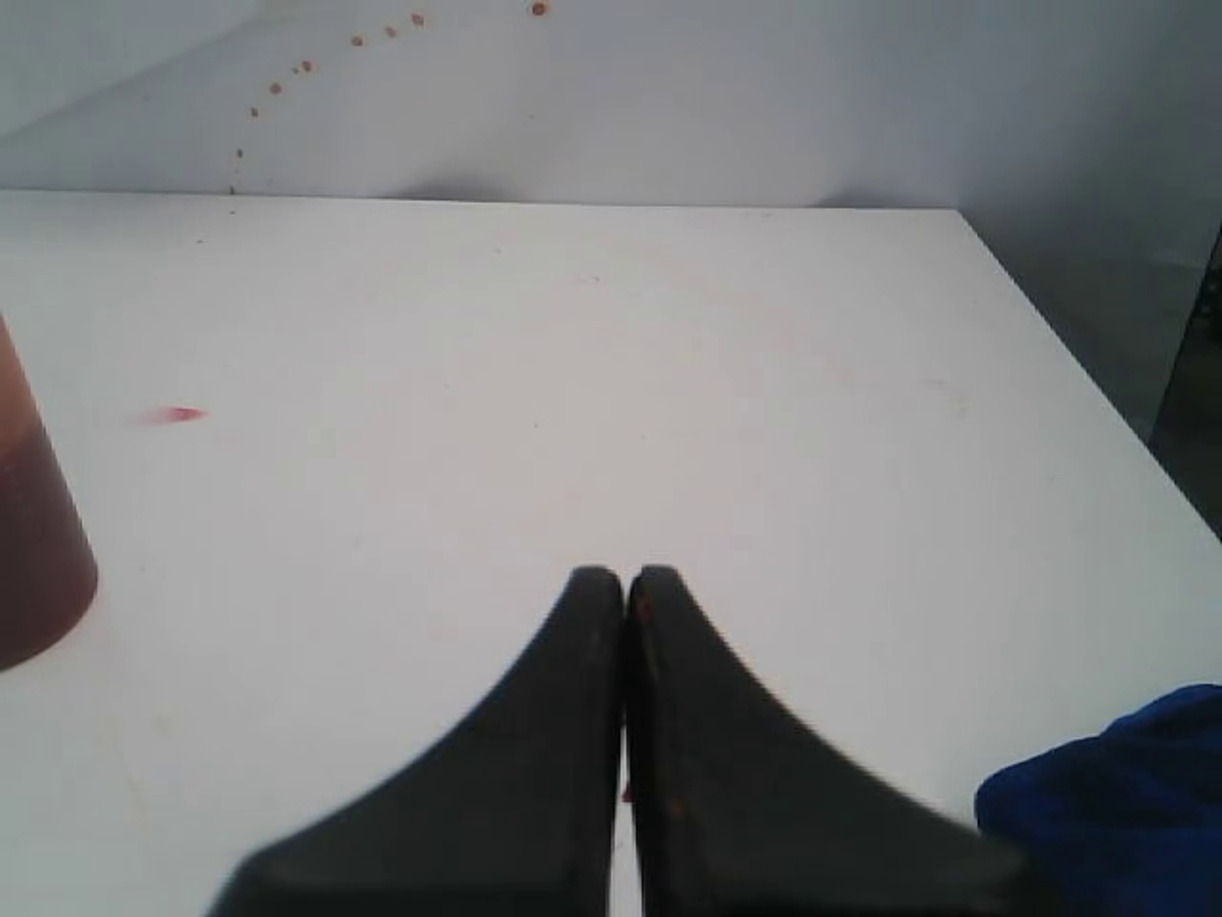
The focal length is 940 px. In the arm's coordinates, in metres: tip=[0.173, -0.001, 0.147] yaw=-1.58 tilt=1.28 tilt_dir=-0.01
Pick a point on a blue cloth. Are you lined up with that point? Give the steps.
Blue cloth: pixel (1127, 812)
Going straight down, the gripper lands: below the image
Gap right in the image: about 0.162 m
Gap up in the image: about 0.081 m
Image right, in the arm's axes = (cos(yaw), sin(yaw)) = (cos(-1.58), sin(-1.58)) = (-0.009, -1.000)
Image up, in the arm's axes = (-sin(yaw), cos(yaw)) = (1.000, -0.009)
Move = gap right * image right + gap up * image up = 0.162 * (-0.009, -1.000) + 0.081 * (1.000, -0.009) = (0.080, -0.163) m
New position = tip + move = (0.173, -0.001) + (0.080, -0.163) = (0.253, -0.164) m
Length of the move = sqrt(0.080^2 + (-0.163)^2) = 0.182 m
Lined up (within 0.02 m)? 0.182 >= 0.02, so no
